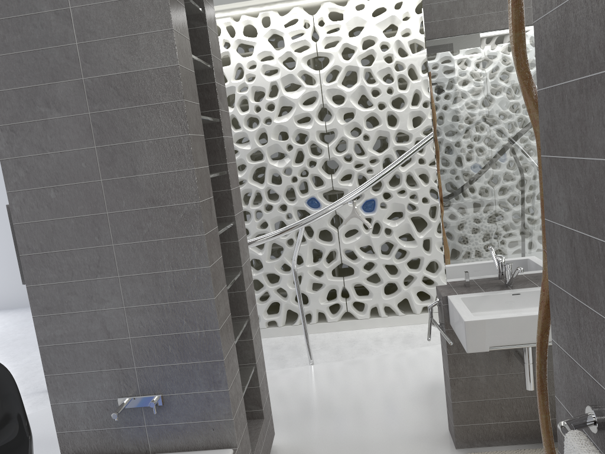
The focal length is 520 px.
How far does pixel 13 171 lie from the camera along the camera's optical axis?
213 cm

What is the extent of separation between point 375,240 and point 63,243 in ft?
11.0

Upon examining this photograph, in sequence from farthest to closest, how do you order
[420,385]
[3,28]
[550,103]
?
[420,385], [3,28], [550,103]

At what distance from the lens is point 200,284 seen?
214 centimetres

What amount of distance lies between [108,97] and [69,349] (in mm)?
1074

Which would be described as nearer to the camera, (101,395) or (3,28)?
(3,28)

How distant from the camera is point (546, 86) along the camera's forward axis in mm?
1019

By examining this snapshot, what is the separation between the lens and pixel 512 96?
2.61 metres

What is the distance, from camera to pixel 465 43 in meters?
2.59

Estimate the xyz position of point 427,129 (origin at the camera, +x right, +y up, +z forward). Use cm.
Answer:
(168, 131, 704)

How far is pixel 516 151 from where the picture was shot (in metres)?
2.65

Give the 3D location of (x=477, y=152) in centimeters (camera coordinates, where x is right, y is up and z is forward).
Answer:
(89, 38, 267)

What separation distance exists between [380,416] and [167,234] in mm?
1888

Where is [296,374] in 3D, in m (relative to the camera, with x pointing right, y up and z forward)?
(-0.05, -1.12, 3.98)

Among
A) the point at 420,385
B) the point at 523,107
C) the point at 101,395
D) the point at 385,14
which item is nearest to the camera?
the point at 101,395

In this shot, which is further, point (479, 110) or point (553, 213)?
point (479, 110)

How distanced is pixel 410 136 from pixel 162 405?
3.51 m

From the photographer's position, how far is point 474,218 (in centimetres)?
272

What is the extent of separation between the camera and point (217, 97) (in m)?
2.59

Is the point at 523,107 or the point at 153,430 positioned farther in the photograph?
the point at 523,107

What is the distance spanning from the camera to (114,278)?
217cm

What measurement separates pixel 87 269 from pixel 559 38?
1901mm

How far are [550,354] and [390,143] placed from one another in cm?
269
